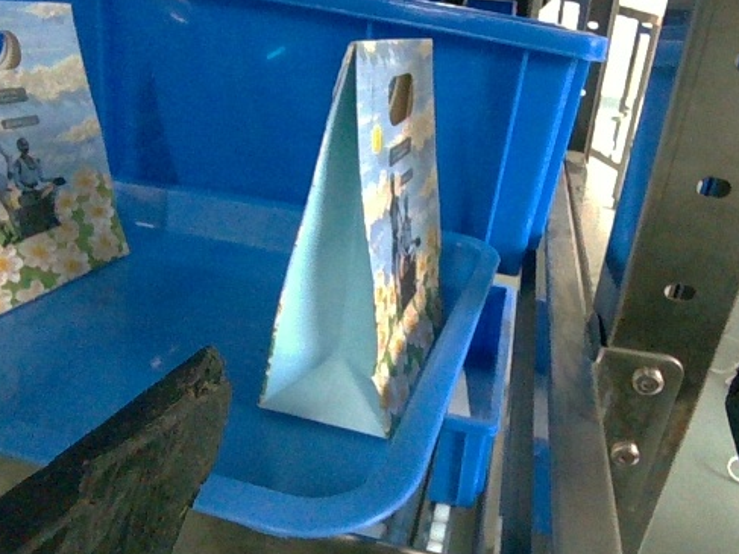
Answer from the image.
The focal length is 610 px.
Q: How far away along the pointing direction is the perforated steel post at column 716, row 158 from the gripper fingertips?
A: 14.1 cm along the approach axis.
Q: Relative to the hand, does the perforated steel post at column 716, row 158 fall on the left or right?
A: Pretty sure it's right.
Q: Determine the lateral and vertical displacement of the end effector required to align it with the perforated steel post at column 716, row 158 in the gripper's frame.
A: Move the gripper 9.9 cm to the right and 2.1 cm down.
